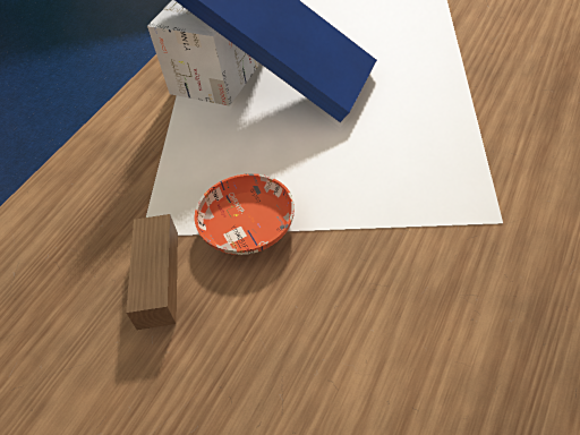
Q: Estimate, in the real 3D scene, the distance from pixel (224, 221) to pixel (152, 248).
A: About 6.7 cm.
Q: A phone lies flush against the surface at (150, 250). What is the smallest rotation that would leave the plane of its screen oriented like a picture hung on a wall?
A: About 90 degrees.
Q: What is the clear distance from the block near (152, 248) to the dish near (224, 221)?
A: About 1.8 cm.
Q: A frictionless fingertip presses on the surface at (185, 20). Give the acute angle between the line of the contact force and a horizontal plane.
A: About 90 degrees.
